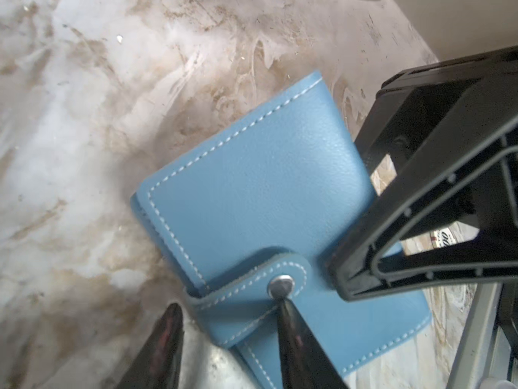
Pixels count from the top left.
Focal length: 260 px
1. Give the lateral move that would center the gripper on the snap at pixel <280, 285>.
Right 1.8 centimeters
